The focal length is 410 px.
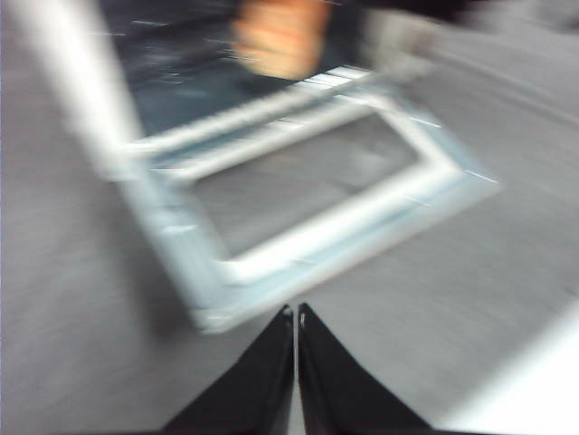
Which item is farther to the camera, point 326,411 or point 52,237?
point 52,237

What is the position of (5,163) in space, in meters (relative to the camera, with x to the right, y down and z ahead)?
(-0.263, -0.049, 0.373)

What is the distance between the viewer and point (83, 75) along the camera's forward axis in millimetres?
258

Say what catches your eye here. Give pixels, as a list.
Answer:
- open door [317,218]

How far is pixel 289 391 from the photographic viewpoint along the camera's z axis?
0.104 metres

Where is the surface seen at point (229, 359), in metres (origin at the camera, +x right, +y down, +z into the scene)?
(-0.050, 0.106, 0.308)

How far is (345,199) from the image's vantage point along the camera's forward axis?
398mm

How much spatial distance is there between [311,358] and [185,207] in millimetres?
304

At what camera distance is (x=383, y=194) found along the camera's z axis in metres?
0.406

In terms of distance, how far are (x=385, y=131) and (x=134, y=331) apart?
319 millimetres

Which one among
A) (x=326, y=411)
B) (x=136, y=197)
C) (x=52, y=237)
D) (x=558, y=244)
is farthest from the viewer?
(x=558, y=244)

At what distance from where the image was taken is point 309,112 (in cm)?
44.4

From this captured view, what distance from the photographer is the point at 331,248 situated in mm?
322

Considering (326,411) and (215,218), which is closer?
(326,411)

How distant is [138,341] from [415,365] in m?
0.212

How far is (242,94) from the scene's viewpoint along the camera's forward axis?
37.7 centimetres

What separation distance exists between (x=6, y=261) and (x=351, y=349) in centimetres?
28.0

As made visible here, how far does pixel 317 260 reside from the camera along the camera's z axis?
0.315 m
